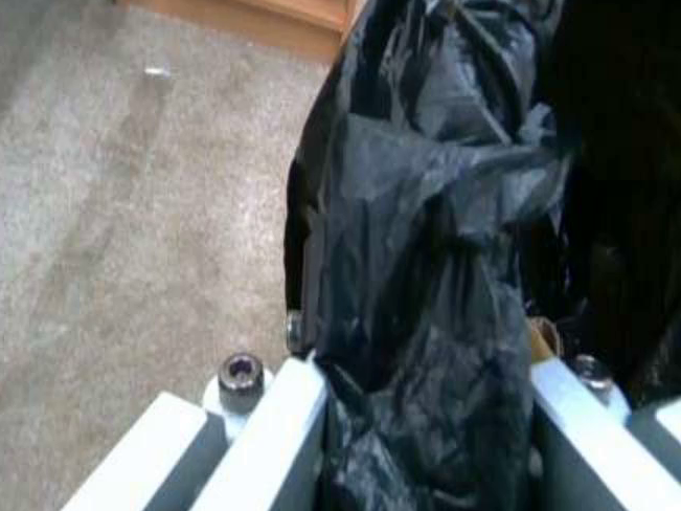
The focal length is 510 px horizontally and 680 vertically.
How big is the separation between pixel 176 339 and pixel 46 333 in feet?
0.418

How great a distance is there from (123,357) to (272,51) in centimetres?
48.4

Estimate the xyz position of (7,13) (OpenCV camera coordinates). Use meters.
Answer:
(-0.510, -0.278, 0.757)

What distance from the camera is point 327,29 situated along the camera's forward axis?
84.4 centimetres

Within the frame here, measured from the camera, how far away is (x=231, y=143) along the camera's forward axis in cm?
71.8

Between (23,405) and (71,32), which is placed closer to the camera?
(23,405)

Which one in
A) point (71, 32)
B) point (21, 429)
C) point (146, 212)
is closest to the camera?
point (21, 429)

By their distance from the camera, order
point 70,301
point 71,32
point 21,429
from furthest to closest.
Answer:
point 71,32, point 70,301, point 21,429

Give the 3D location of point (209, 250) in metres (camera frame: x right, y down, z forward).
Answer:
(-0.159, -0.005, 0.618)

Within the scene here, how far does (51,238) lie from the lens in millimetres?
574

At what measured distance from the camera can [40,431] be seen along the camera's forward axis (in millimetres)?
467

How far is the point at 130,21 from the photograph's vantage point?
813mm

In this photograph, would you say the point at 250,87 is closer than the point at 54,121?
No

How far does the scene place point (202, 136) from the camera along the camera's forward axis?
712 millimetres

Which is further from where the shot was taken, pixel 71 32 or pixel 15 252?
pixel 71 32

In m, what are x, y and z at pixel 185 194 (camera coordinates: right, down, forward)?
(-0.200, -0.060, 0.654)

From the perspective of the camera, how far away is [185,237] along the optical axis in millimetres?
618

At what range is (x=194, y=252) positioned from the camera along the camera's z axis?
610mm

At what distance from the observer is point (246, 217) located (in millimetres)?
657

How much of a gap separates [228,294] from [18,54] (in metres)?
0.434

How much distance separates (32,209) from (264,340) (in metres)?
0.295

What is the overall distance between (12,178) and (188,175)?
8.11 inches

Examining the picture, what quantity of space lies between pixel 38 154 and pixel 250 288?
30.2 centimetres
